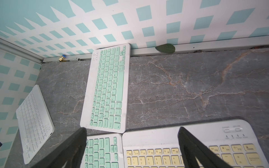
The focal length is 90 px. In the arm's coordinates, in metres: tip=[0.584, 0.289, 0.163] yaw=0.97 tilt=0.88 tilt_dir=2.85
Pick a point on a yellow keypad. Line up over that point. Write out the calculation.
Yellow keypad: at (159, 150)
Where the gripper would land: (153, 126)
Gap right in the image ≈ 0.011 m
Gap up in the image ≈ -0.042 m
Image right, in the arm's axes = (cos(yaw), sin(yaw)) = (cos(0.97), sin(0.97)) = (0.565, 0.825)
Image up, in the arm's axes = (-sin(yaw), cos(yaw)) = (-0.825, 0.565)
Move = gap right × image right + gap up × image up = 0.011 × (0.565, 0.825) + (-0.042) × (-0.825, 0.565) = (0.041, -0.015) m
New position = tip + move = (0.584, 0.289) + (0.041, -0.015) = (0.625, 0.274) m
Distance to move = √(0.041² + (-0.015)²) = 0.044 m
Already lined up (within 0.02 m)? 0.044 ≥ 0.02, so no
